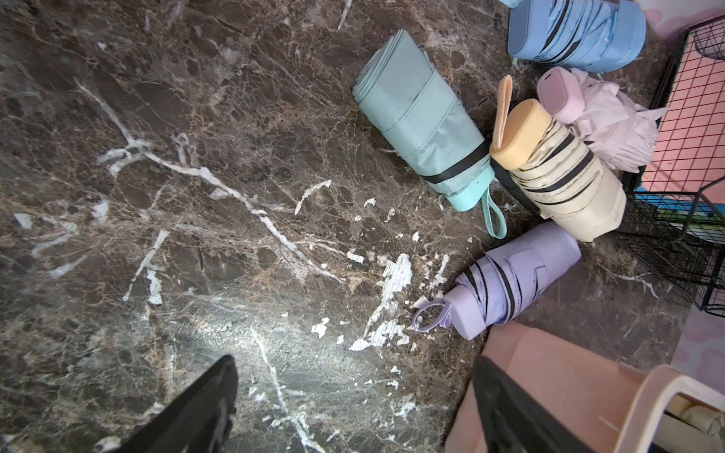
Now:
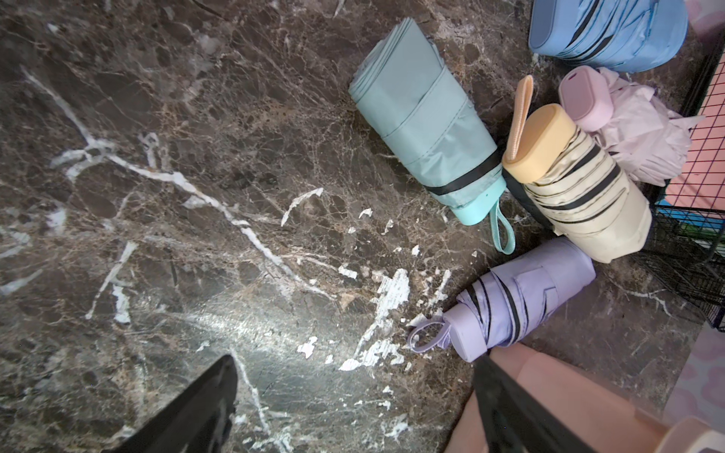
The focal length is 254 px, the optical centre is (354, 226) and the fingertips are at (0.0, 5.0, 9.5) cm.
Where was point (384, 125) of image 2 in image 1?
[384, 122]
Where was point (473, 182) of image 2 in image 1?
[465, 171]
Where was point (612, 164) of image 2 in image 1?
[586, 150]
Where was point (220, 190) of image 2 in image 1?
[241, 182]
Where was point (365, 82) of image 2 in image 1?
[367, 84]
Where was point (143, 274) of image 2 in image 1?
[173, 259]
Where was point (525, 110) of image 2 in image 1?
[506, 105]
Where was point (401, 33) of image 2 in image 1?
[397, 42]
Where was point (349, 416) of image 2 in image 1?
[360, 395]
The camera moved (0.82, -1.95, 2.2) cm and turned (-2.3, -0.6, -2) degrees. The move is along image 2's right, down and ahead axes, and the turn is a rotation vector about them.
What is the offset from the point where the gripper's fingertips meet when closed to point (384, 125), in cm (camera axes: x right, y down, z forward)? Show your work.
Same point in image 1: (384, 122)
Lens distortion: small
Without the rotation = (384, 122) rotated by (2.3, 0.6, 2) degrees = (391, 111)
Shift in y = 111 - 125 = -14 px
Pixels from centre = 111 - 226 = -115 px
Depth = (focal length * move down - pixels from centre * move ahead) / shift = (254 * (-1.95) - (-115) * 2.2) / (-14) = (-495.3 - (-253)) / (-14) = -242.3 / (-14) = 17.3 cm
Right of the camera ~ 2.1 cm
Down from the camera ~ -6.4 cm
Offset = (right, down, depth) - fingertips = (2.1, -6.4, 17.3) - (0.0, 5.0, 9.5) = (2.1, -11.4, 7.8) cm
Between the fingers? no
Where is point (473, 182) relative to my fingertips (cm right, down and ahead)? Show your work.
Same point in image 1: (465, 171)
Lens distortion: small
Without the rotation = (465, 171) rotated by (2.3, 0.6, 2) degrees = (471, 164)
Shift in y = 164 - 182 = -18 px
Pixels from centre = 164 - 226 = -62 px
Depth = (focal length * move down - pixels from centre * move ahead) / shift = (254 * (-1.95) - (-62) * 2.2) / (-18) = (-495.3 - (-136.4)) / (-18) = -358.9 / (-18) = 19.9 cm
Right of the camera ~ 9.4 cm
Down from the camera ~ -3.2 cm
Offset = (right, down, depth) - fingertips = (9.4, -3.2, 19.9) - (0.0, 5.0, 9.5) = (9.4, -8.2, 10.4) cm
Between the fingers? no
